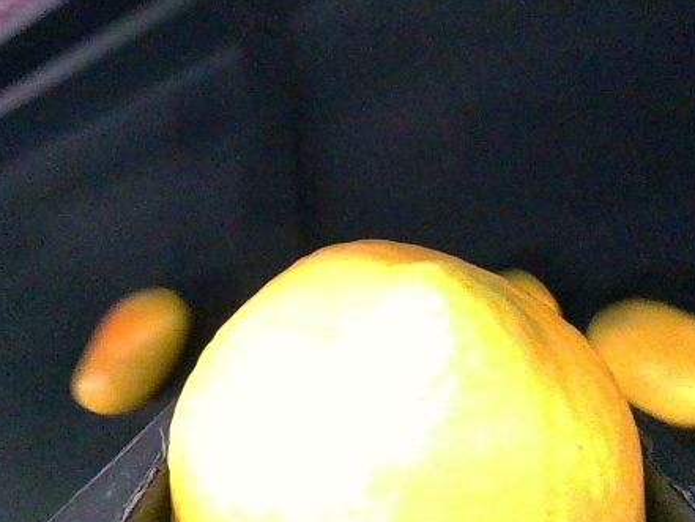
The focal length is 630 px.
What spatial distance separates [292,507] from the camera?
0.065m

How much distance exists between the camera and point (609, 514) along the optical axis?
0.221 feet

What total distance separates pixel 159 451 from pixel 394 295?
0.038 m

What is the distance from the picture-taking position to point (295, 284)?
0.081 meters

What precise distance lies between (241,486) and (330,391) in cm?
1.4

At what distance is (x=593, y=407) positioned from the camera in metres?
0.072

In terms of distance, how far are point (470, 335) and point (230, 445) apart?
0.030 metres

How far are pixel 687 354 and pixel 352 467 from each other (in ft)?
0.960

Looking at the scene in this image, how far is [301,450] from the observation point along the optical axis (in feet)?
0.219

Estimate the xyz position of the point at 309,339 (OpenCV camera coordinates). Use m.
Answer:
(-0.004, 0.009, 0.073)

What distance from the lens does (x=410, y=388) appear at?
0.215 feet

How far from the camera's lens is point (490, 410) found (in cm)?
6.4

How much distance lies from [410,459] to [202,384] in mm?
30

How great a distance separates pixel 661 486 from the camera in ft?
0.255

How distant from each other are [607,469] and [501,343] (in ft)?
0.062

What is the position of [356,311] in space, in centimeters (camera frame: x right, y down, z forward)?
(0.1, 0.6, 7.3)

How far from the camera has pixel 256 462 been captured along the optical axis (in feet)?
0.224

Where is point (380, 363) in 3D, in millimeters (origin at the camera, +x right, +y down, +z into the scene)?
(4, 11, 68)
